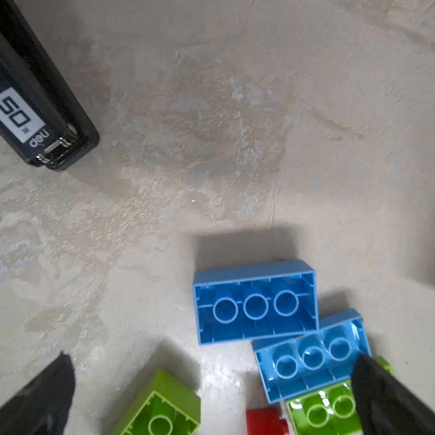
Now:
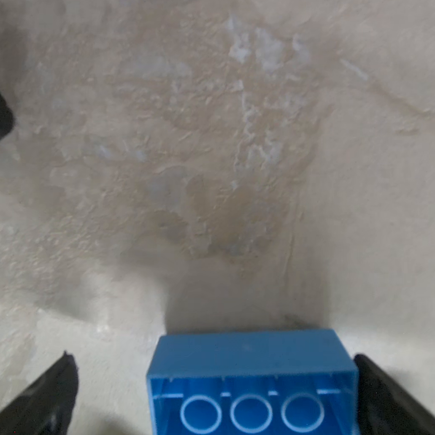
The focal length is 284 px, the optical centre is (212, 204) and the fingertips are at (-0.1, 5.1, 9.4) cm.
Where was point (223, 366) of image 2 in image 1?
[238, 276]
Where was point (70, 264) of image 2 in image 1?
[132, 230]
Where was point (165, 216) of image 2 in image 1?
[195, 194]
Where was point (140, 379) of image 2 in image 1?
[180, 304]
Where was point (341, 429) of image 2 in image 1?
[308, 312]
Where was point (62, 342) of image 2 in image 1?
[125, 285]
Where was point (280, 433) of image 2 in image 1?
[273, 317]
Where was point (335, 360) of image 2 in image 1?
[303, 269]
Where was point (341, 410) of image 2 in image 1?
[307, 301]
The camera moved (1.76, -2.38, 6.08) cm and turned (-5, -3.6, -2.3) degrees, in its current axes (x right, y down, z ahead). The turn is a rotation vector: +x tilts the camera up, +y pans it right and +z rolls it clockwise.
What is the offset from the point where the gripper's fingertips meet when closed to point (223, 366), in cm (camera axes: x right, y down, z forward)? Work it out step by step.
Match in image 1: (238, 276)
Lens distortion: small
Without the rotation = (238, 276) rotated by (5, 3.6, 2.3) degrees = (253, 252)
Shift in y = 252 - 366 = -114 px
Pixels from centre = 252 - 204 = 48 px
Depth = (focal length · move down - pixels from centre · move ahead) / shift = (284 · (-2.38) - 48 · 6.08) / (-114) = (-675.92 - 291.84) / (-114) = -967.76 / (-114) = 8.5 cm
Right of the camera ≈ 0.3 cm
Down from the camera ≈ 4.5 cm
Offset = (right, down, depth) - fingertips = (0.3, 4.5, 8.5) - (-0.1, 5.1, 9.4) = (0.4, -0.6, -0.9) cm
Between the fingers? yes
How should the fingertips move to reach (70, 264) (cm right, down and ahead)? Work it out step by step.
Match in image 1: (132, 230)
Lens distortion: small
Without the rotation = (132, 230) rotated by (5, 3.6, 2.3) degrees = (151, 202)
Shift in x = 151 - 70 = 81 px
Pixels from centre = 151 - 212 = -61 px
Depth = (focal length · move right - pixels from centre · move ahead) / shift = (284 · 1.76 - (-61) · 6.08) / 81 = (499.84 - (-370.88)) / 81 = 870.72 / 81 = 10.7 cm
Right of the camera ≈ -5.3 cm
Down from the camera ≈ 2.1 cm
Offset = (right, down, depth) - fingertips = (-5.3, 2.1, 10.7) - (-0.1, 5.1, 9.4) = (-5.2, -3.0, 1.3) cm
Between the fingers? no
